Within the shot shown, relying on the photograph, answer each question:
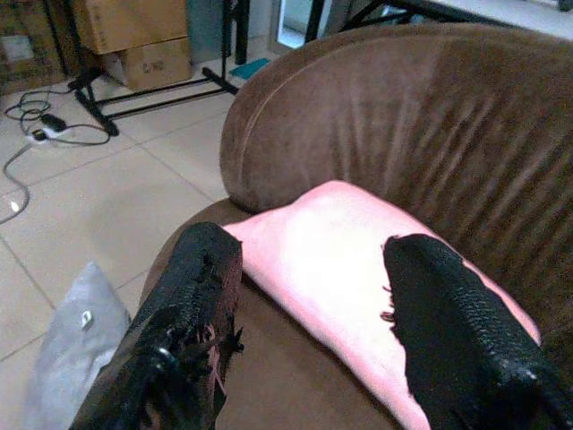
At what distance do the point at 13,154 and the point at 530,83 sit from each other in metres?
1.558

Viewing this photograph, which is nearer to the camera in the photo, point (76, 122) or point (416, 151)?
point (416, 151)

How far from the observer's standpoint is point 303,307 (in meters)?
0.432

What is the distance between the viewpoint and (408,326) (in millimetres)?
88

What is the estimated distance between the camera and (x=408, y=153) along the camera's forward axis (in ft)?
2.041

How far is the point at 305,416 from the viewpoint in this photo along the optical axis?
416 mm

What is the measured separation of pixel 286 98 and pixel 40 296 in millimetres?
821

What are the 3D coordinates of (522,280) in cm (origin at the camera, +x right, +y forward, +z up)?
(34.9, 53.8, -10.1)

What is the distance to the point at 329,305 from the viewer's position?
421 millimetres

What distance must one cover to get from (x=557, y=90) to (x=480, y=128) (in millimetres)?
106

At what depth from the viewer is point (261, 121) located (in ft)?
1.942

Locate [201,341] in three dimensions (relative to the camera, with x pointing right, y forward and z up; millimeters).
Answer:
(-15, 64, -23)

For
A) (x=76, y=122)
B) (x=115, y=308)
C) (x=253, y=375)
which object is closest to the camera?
(x=253, y=375)

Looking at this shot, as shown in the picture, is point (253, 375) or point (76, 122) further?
point (76, 122)

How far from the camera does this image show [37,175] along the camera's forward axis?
124.6 centimetres

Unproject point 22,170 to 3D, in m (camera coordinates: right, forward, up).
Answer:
(-0.922, 1.251, 0.147)

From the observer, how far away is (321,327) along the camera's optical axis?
42.0 centimetres

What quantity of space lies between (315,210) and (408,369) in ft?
1.418

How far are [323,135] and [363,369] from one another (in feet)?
1.227

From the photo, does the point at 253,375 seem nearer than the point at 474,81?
Yes

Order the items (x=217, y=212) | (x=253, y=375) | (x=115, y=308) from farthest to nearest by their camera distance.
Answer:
(x=217, y=212), (x=115, y=308), (x=253, y=375)

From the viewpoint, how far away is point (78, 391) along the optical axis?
0.437m

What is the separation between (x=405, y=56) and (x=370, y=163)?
0.599ft
